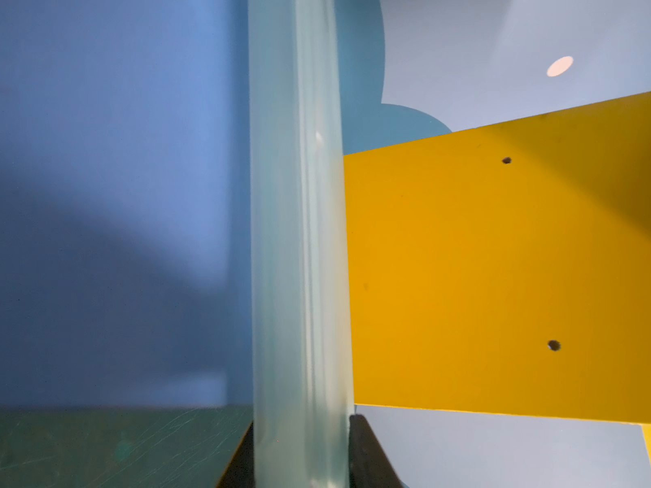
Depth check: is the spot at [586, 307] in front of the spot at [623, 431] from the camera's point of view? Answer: yep
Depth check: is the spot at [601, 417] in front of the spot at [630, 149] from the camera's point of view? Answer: yep
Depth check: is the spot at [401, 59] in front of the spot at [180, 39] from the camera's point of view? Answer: nope
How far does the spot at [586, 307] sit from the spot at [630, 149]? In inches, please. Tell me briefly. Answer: Best guess: 4.3 inches.
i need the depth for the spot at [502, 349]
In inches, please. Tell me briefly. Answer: Approximately 6.6 inches.
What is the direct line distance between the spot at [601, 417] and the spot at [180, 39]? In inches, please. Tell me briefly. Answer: 9.1 inches
